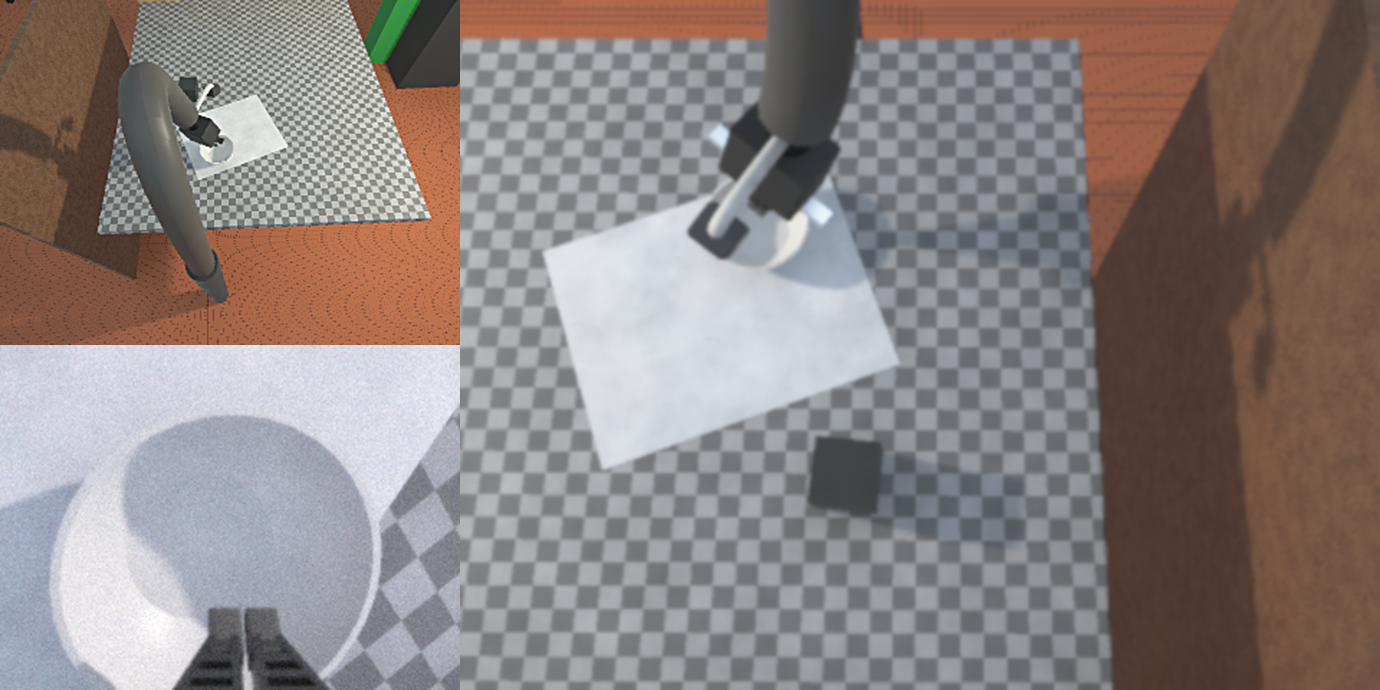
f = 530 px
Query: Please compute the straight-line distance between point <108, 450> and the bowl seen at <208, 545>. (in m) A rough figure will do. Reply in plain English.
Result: They're about 0.05 m apart.
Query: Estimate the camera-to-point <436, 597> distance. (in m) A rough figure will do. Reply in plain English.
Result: Depth: 0.24 m.
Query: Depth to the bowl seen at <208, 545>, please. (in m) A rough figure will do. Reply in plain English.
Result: 0.20 m.
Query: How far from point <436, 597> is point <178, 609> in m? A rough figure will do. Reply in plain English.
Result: Close to 0.12 m.
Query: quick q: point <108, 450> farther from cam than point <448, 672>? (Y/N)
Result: N
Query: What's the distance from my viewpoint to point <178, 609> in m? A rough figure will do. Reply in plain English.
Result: Point <178, 609> sits about 0.20 m away.
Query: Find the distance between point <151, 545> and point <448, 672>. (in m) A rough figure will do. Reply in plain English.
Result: Estimated: 0.16 m.
